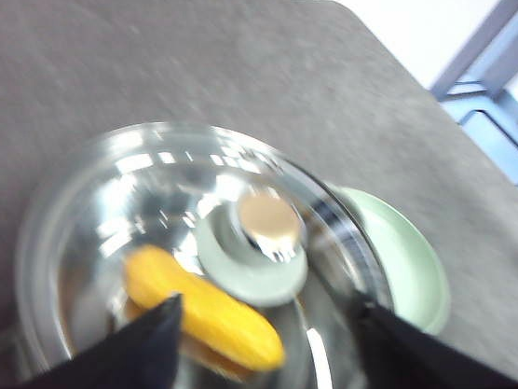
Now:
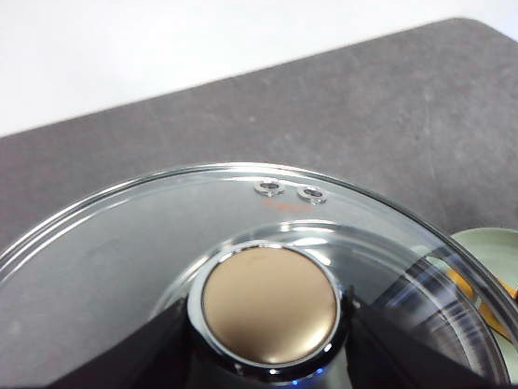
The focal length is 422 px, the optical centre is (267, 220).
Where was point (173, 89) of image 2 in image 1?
out of view
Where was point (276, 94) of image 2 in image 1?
[163, 13]
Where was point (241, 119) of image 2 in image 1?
[122, 27]
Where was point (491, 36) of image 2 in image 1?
[361, 29]
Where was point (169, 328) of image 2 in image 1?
on the gripper
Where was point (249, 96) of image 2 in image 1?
[132, 5]
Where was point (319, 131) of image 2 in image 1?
[208, 65]
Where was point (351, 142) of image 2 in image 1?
[239, 86]
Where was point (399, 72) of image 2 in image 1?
[285, 33]
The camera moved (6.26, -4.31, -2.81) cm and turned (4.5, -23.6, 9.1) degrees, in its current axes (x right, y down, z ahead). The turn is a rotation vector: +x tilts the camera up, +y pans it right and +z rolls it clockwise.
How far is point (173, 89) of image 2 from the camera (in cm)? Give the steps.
In image 1: out of view, so can't triangulate
Depth by eye ≈ 72.3 cm
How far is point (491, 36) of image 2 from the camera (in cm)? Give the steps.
In image 1: (361, 29)
Lens distortion: small
Corrected for the turn = (361, 29) rotated by (-4.5, 23.6, -9.1) degrees = (529, 8)
Disparity in x = 529 − 491 = 38 px
Pixels from centre = 529 − 267 = 262 px
Depth = (focal length × move right − pixels from centre × move ahead) / disparity = (422 × 6.26 − 262 × (-2.81)) / 38 = (2641.72 − (-736.22)) / 38 = 3377.94 / 38 = 88.9 cm
